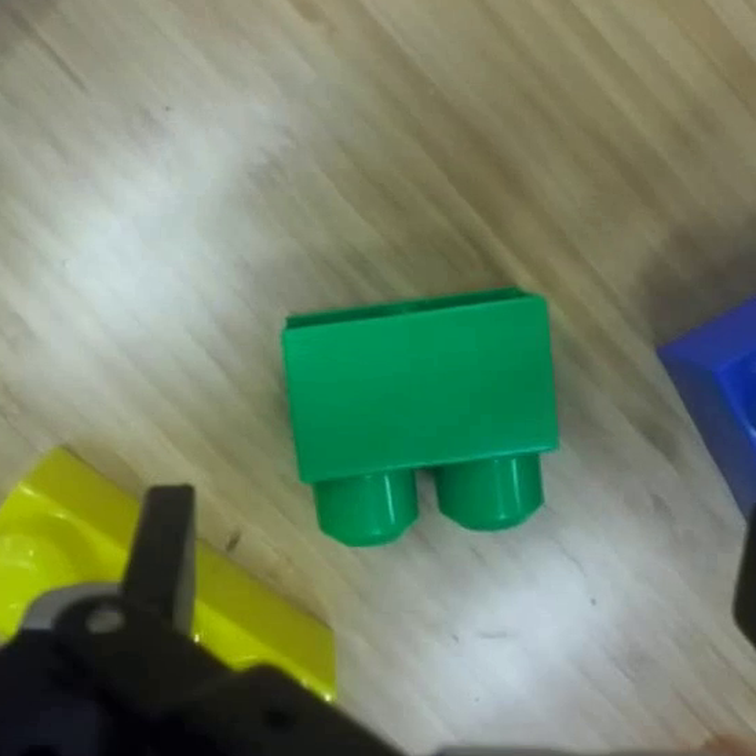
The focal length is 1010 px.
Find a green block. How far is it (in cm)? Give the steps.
Position in the image: (419, 373)
Edge pixels: (294, 434), (555, 402)
Size in pixels = √((555 − 294)² + (434 − 402)²) = 263 px
Physical size ≈ 6.1 cm
Distance from the camera = focal length × physical size / size in pixels = 1010 × 6.1 / 263 = 23.4 cm
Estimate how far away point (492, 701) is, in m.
0.298
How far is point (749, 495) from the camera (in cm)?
26.0
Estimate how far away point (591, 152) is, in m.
0.263
